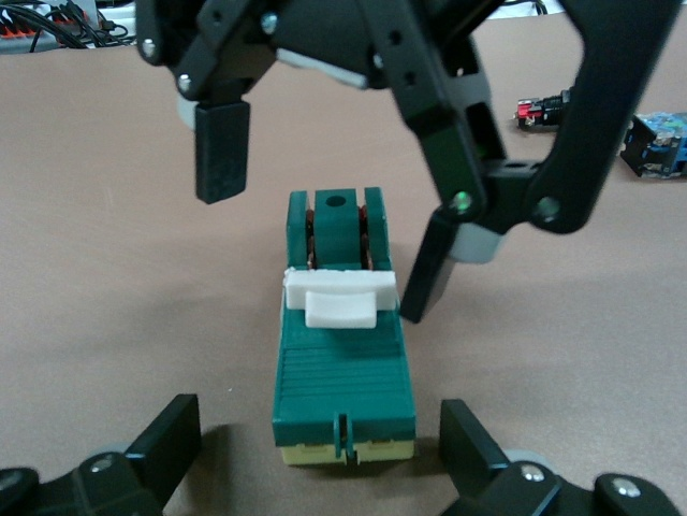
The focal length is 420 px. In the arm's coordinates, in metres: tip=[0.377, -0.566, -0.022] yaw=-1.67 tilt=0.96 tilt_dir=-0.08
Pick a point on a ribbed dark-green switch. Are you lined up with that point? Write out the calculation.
Ribbed dark-green switch: pixel (341, 344)
Where the gripper would land if it went straight down: (320, 420)
Gap right in the image ≈ 0.011 m
Gap up in the image ≈ 0.005 m
Image right, in the arm's axes = (cos(yaw), sin(yaw)) = (cos(-1.67), sin(-1.67)) = (-0.099, -0.995)
Image up, in the arm's axes = (-sin(yaw), cos(yaw)) = (0.995, -0.099)
Move = gap right × image right + gap up × image up = 0.011 × (-0.099, -0.995) + 0.005 × (0.995, -0.099) = (0.004, -0.011) m
Target = tip + move = (0.377, -0.566) + (0.004, -0.011) = (0.381, -0.577) m
Length of the move = √(0.004² + (-0.011)²) = 0.012 m
Lined up (within 0.02 m)? 0.012 < 0.02, so yes
